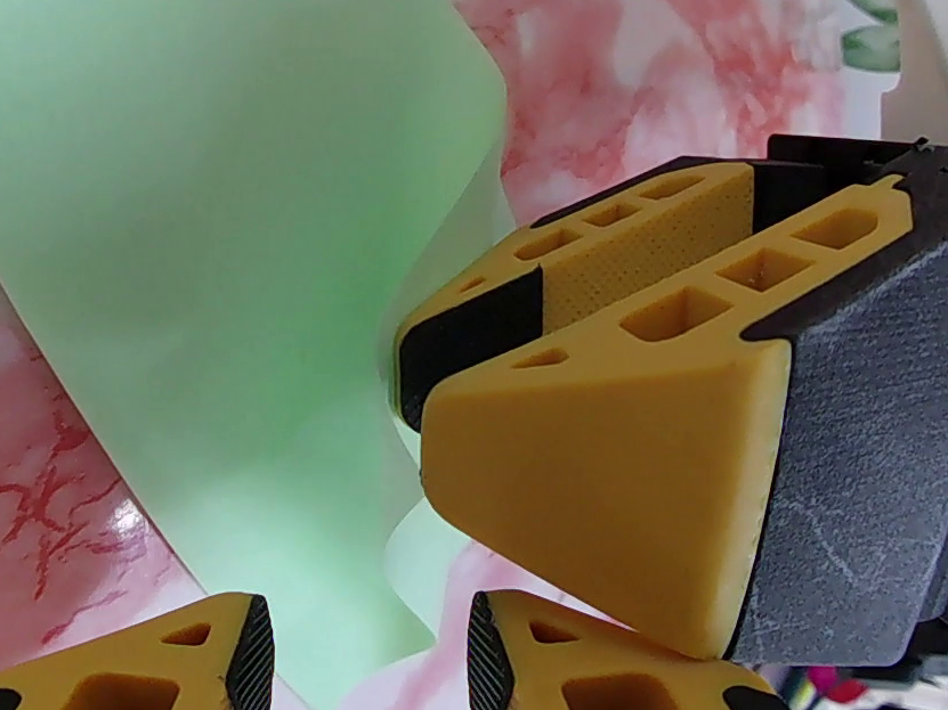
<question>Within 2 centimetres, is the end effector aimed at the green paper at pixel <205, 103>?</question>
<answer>nope</answer>
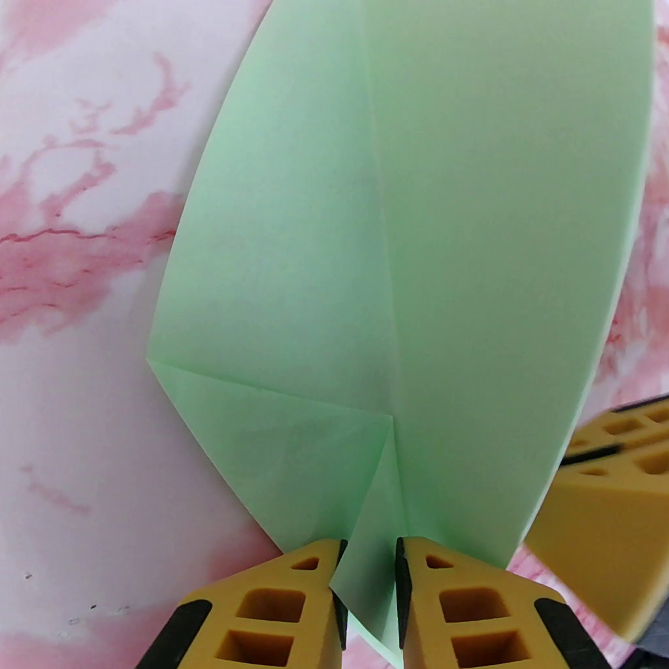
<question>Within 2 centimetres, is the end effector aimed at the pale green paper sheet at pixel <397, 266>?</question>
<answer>nope</answer>
